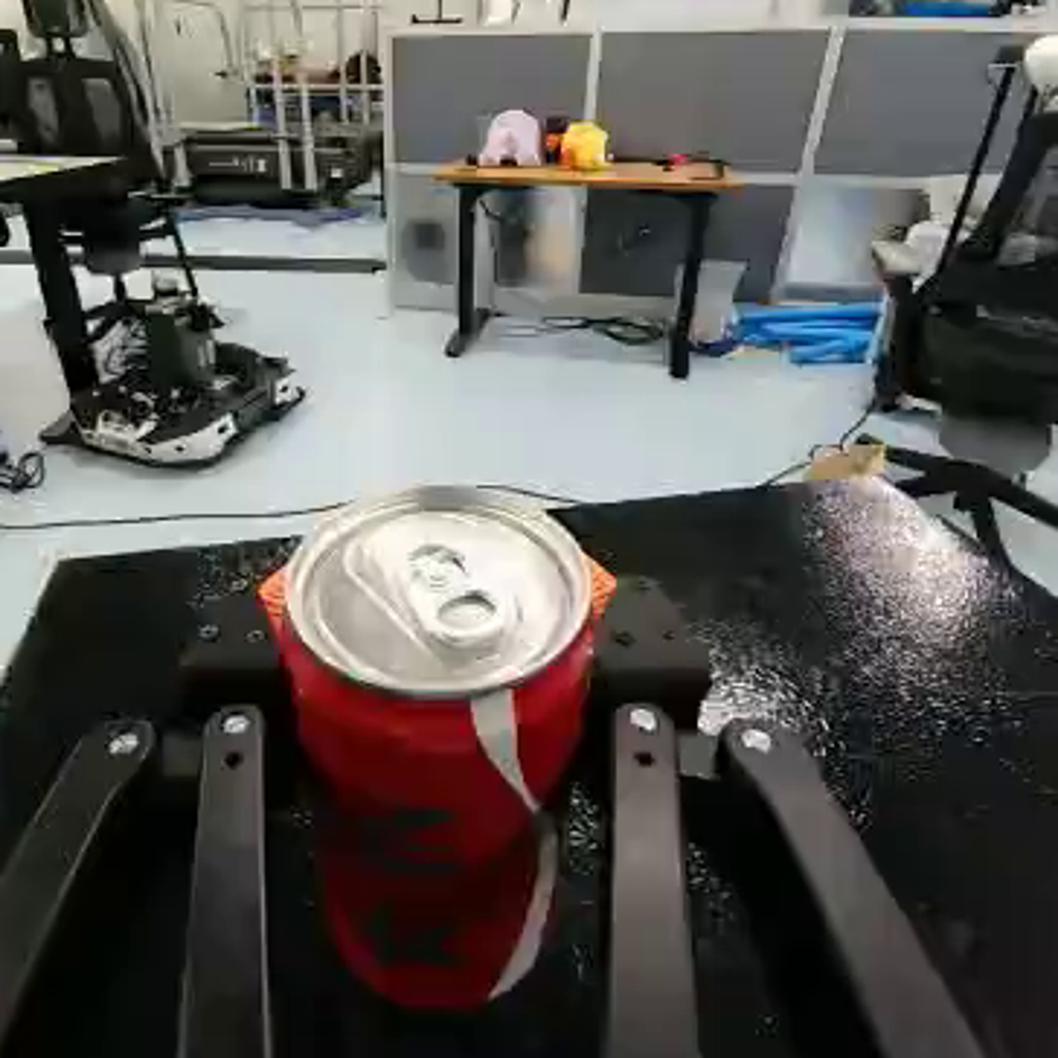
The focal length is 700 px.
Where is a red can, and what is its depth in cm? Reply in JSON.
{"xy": [437, 611], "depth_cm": 12.9}
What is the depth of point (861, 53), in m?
2.50
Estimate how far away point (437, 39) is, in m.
2.73
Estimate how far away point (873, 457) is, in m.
1.52
